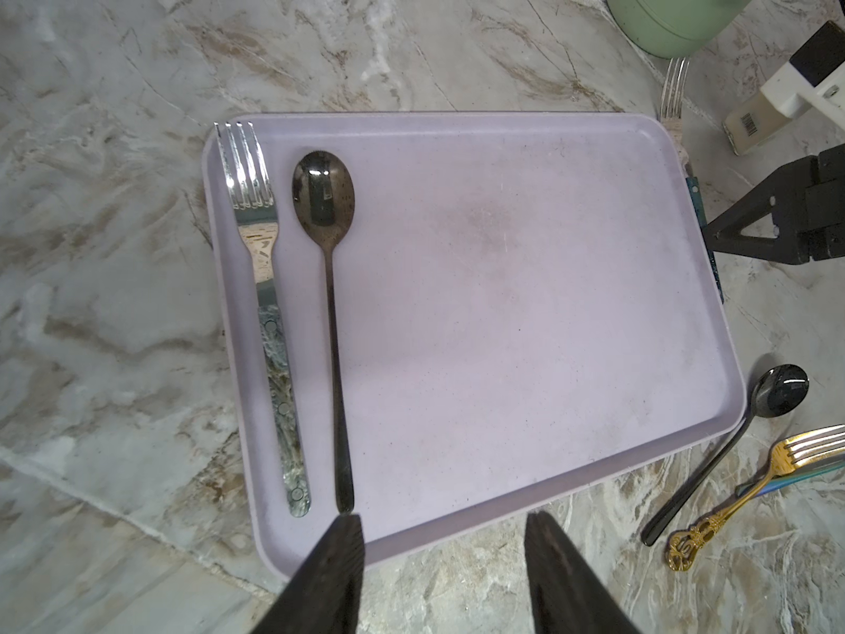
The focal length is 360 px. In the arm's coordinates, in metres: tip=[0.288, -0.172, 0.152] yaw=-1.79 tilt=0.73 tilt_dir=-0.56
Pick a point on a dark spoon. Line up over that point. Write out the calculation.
Dark spoon: pixel (331, 307)
Where the gripper would land: (388, 458)
Gap right in the image ≈ -0.039 m
Gap up in the image ≈ 0.087 m
Image right, in the arm's axes = (cos(yaw), sin(yaw)) = (cos(-1.79), sin(-1.79)) = (-0.217, -0.976)
Image up, in the arm's axes = (-sin(yaw), cos(yaw)) = (0.976, -0.217)
Move = gap right × image right + gap up × image up = -0.039 × (-0.217, -0.976) + 0.087 × (0.976, -0.217) = (0.093, 0.019) m
New position = tip + move = (0.288, -0.172) + (0.093, 0.019) = (0.381, -0.153) m
Distance to move = √(0.093² + 0.019²) = 0.095 m
Lined up to begin with (within 0.02 m)? 0.095 ≥ 0.02, so no
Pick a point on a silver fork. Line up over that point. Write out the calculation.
Silver fork: pixel (268, 307)
Where the gripper would land: (388, 458)
Gap right in the image ≈ -0.075 m
Gap up in the image ≈ 0.084 m
Image right, in the arm's axes = (cos(yaw), sin(yaw)) = (cos(-1.79), sin(-1.79)) = (-0.217, -0.976)
Image up, in the arm's axes = (-sin(yaw), cos(yaw)) = (0.976, -0.217)
Move = gap right × image right + gap up × image up = -0.075 × (-0.217, -0.976) + 0.084 × (0.976, -0.217) = (0.098, 0.055) m
New position = tip + move = (0.288, -0.172) + (0.098, 0.055) = (0.386, -0.117) m
Distance to move = √(0.098² + 0.055²) = 0.112 m
Lined up to begin with (within 0.02 m)? 0.112 ≥ 0.02, so no
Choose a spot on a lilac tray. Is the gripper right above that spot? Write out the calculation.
Lilac tray: pixel (523, 301)
Where the gripper would land: (388, 458)
Gap right in the image ≈ 0.095 m
Gap up in the image ≈ 0.100 m
Image right, in the arm's axes = (cos(yaw), sin(yaw)) = (cos(-1.79), sin(-1.79)) = (-0.217, -0.976)
Image up, in the arm's axes = (-sin(yaw), cos(yaw)) = (0.976, -0.217)
Move = gap right × image right + gap up × image up = 0.095 × (-0.217, -0.976) + 0.100 × (0.976, -0.217) = (0.077, -0.114) m
New position = tip + move = (0.288, -0.172) + (0.077, -0.114) = (0.365, -0.286) m
Distance to move = √(0.077² + (-0.114)²) = 0.138 m
Lined up (within 0.02 m)? 0.138 ≥ 0.02, so no
